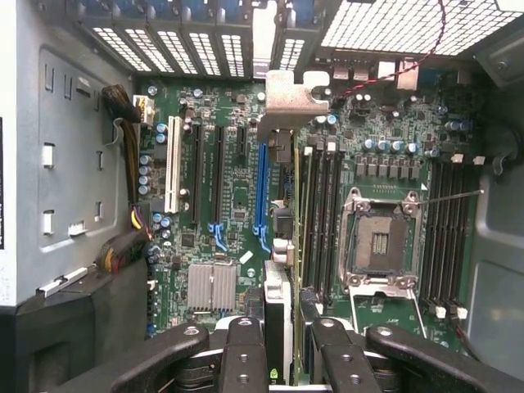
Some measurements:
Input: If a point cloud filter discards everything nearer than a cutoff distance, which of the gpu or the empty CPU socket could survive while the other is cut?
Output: the empty CPU socket
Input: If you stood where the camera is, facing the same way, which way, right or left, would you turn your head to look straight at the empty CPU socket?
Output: right
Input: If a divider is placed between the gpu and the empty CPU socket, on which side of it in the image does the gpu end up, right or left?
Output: left
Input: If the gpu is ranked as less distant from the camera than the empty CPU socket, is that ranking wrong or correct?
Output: correct
